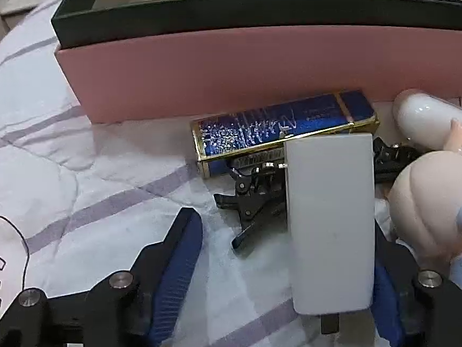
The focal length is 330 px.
On a mirror-reversed display of this view, which side of the white rectangular block at pixel (329, 175) would the doll figurine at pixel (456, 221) show up on, left or right? Answer: left
Suppose the doll figurine is pushed on its left side, camera view. Does it slide toward the white rectangular block at pixel (329, 175)? Answer: no
